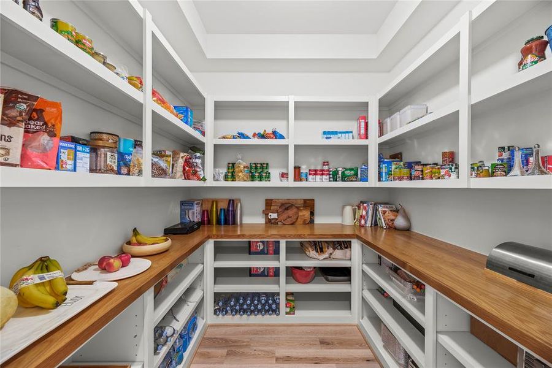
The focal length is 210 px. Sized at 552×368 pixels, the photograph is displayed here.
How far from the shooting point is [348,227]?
226cm

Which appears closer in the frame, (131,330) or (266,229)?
(131,330)

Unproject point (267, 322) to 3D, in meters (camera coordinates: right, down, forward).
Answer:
(-0.08, 1.28, 1.95)

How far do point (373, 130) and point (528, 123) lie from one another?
44.4 inches

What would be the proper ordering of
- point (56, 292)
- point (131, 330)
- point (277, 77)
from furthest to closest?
point (277, 77) → point (131, 330) → point (56, 292)

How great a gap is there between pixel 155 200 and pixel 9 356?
1.34 metres

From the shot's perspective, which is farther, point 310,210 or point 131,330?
point 310,210

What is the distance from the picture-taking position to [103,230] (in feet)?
4.10

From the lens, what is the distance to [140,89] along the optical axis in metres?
1.18

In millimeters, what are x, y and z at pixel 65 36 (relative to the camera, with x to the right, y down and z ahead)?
(-801, -561, 800)

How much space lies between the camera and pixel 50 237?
96 centimetres

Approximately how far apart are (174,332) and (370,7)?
2874 mm

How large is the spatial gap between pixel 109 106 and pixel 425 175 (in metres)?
2.18

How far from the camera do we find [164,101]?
1446 millimetres

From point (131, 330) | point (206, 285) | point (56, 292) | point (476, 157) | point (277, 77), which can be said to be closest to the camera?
point (56, 292)

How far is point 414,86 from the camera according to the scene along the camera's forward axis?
6.41ft

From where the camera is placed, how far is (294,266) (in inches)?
80.7

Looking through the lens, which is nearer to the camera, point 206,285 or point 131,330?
point 131,330

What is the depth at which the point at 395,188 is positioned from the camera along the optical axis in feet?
7.72

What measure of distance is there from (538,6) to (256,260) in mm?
2447

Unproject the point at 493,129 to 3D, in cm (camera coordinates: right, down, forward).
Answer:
(133, -33, 129)

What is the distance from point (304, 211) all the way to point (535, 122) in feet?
5.89

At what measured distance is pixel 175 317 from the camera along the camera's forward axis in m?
1.49
